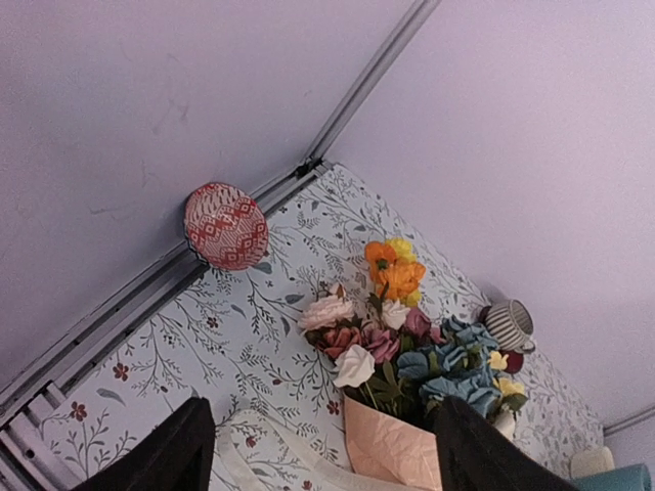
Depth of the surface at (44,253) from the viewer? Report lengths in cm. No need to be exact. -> 22 centimetres.
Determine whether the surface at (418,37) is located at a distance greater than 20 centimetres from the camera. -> Yes.
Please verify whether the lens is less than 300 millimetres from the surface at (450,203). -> No.
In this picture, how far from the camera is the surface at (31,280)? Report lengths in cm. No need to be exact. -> 22 centimetres.
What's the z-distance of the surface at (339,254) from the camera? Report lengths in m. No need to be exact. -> 0.57 metres.
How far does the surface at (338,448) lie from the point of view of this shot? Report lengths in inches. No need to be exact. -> 14 inches.
